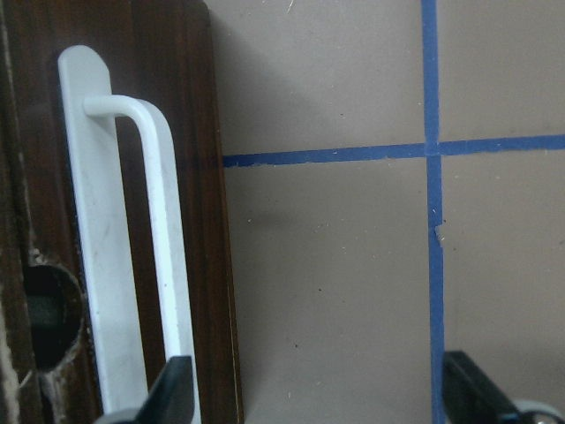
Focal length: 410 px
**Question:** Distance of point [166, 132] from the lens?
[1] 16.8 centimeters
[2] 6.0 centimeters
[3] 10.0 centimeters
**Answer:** 1

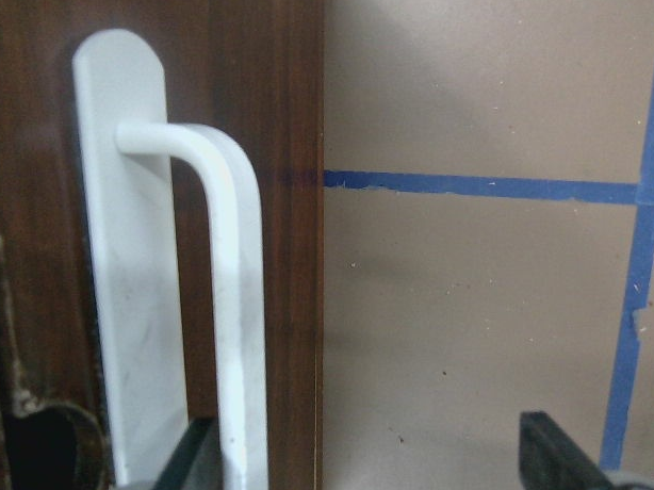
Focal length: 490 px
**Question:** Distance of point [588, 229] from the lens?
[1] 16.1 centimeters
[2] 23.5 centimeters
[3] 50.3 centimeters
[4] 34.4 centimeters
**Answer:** 2

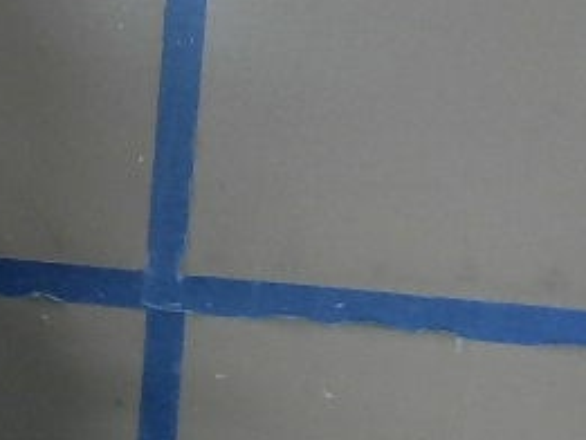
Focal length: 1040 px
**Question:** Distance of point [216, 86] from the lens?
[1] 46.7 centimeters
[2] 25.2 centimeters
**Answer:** 2

